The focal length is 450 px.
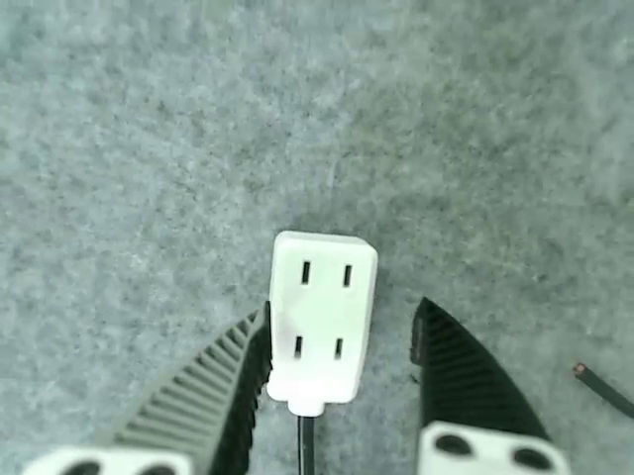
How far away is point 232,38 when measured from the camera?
12.9cm

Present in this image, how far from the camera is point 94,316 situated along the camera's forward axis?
14.2cm

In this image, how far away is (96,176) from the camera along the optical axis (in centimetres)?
13.4

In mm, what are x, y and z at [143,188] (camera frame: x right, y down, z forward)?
(-52, -15, 136)

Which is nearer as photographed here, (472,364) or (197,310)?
(472,364)

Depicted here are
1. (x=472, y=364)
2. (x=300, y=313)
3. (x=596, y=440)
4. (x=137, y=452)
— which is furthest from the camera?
(x=596, y=440)

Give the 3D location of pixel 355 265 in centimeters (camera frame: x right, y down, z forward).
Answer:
(1.1, 0.8, 12.6)

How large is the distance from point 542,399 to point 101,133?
0.568ft

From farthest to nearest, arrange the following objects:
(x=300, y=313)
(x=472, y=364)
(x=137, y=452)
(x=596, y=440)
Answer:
(x=596, y=440), (x=300, y=313), (x=472, y=364), (x=137, y=452)

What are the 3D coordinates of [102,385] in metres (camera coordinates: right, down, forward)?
(-0.069, 0.048, 0.147)

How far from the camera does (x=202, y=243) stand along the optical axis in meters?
0.140

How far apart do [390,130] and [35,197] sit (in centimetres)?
10.9

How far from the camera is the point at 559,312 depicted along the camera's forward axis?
156 millimetres

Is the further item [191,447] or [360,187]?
[360,187]

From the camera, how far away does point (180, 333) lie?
0.478 feet

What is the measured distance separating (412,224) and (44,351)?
0.409 feet

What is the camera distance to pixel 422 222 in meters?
0.146

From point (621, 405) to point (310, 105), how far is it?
0.156 meters

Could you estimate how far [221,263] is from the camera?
14.2cm

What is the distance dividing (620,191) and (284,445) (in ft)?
0.470

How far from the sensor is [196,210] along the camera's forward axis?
0.138 m

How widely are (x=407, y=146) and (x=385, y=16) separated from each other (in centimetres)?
3.9

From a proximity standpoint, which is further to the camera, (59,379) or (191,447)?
(59,379)
